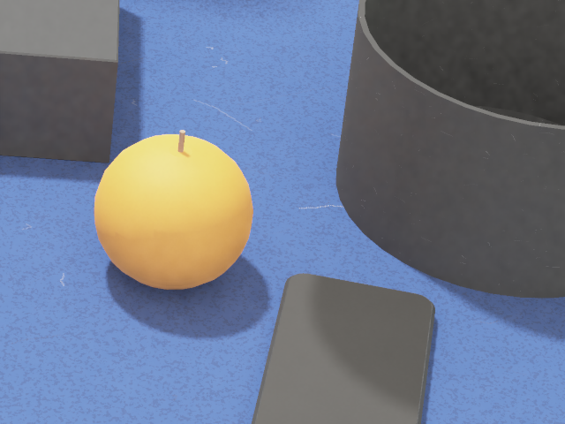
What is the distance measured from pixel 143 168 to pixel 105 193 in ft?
0.070

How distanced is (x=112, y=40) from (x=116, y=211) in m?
0.124

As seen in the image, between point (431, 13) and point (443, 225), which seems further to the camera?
point (431, 13)

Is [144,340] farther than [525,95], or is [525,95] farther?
[525,95]

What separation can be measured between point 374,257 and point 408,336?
0.069 meters

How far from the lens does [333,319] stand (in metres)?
0.853

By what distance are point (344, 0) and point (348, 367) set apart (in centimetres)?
34.4

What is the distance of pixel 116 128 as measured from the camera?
0.973m

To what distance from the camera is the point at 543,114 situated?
102.3 centimetres

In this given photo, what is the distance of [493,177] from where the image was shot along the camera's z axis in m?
0.860

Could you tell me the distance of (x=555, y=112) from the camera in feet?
3.346

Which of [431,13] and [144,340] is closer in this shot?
[144,340]

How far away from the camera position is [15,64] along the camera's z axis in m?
0.910

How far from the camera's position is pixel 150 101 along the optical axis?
998 mm

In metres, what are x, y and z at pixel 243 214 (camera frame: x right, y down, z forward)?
(-0.017, 0.001, 0.846)

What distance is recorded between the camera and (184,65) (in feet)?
3.384

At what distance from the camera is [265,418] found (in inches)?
31.20

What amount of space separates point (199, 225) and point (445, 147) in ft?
0.390

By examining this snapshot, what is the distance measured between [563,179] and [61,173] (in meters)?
0.245

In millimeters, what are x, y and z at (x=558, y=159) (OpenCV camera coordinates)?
(122, -23, 851)

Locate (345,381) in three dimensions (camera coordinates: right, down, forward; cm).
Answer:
(2.7, 7.2, 81.9)
